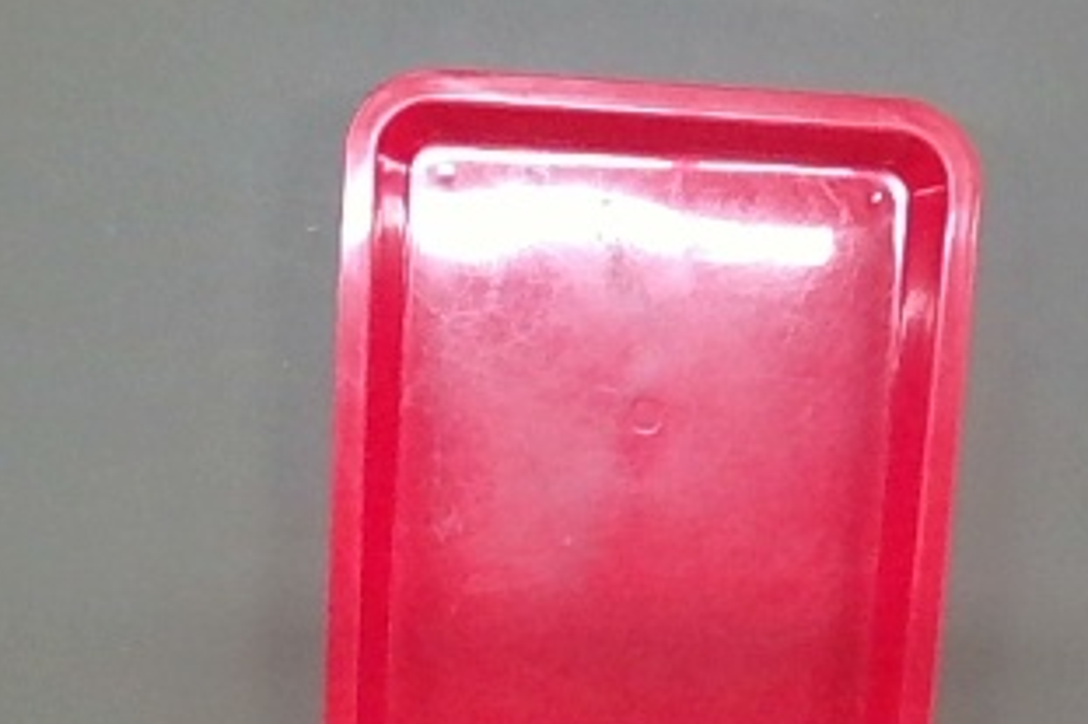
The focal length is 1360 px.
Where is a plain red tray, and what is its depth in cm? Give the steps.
Position in the image: (652, 320)
Edge pixels: (336, 454), (951, 490)
Apparent span = √((951 − 336)² + (490 − 454)²) = 616 px
Real span ≈ 26.1 cm
Depth = focal length × real span / apparent span = 1360 × 26.1 / 616 = 57.6 cm
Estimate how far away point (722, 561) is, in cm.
61.1
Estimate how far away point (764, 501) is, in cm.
60.7
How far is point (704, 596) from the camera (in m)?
0.613
